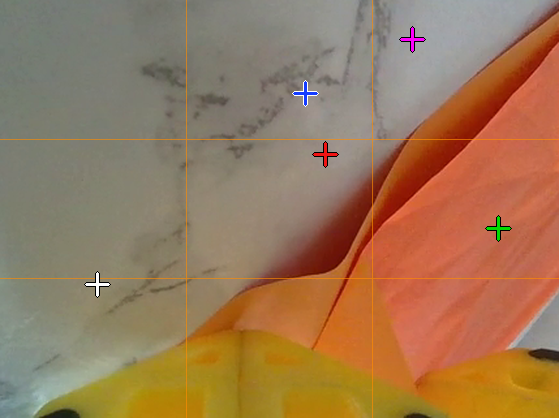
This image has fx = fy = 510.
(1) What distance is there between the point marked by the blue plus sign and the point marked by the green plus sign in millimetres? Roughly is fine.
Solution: Around 126 mm.
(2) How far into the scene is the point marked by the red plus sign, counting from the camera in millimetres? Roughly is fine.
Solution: Around 79 mm.
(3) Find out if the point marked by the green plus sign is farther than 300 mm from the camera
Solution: No.
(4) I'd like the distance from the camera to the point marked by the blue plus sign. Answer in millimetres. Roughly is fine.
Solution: Around 67 mm.
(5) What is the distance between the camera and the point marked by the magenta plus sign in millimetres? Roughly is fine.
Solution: Around 78 mm.
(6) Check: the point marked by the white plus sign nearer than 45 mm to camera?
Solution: No.
